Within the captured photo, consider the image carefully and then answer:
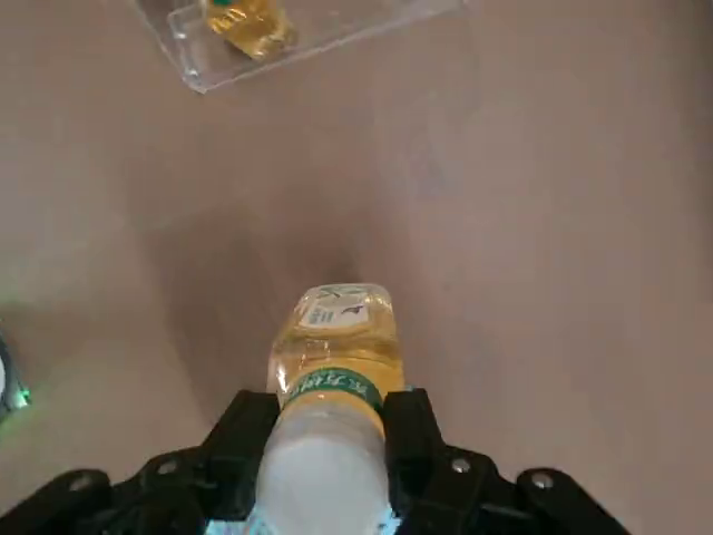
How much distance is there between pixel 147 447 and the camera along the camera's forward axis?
59.3cm

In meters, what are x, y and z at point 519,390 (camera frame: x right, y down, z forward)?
(0.191, 0.142, 0.513)

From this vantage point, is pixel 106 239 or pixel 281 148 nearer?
pixel 281 148

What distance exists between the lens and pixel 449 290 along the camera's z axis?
50.2cm

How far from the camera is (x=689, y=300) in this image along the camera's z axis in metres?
0.472

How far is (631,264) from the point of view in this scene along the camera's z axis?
47.2 cm

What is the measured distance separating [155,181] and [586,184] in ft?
1.630

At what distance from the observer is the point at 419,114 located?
47.0 cm

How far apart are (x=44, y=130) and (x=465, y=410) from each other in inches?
24.47

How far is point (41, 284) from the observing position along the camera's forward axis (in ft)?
1.855

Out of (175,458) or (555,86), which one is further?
(555,86)

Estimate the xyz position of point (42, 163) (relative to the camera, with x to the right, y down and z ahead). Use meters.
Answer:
(-0.397, -0.136, 0.534)

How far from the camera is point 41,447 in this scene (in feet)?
2.013

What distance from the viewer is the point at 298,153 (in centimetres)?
49.4

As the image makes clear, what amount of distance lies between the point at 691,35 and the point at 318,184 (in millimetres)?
407

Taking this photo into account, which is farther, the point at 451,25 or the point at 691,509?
the point at 691,509

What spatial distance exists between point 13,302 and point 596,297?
739 millimetres

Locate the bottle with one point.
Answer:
(335, 354)
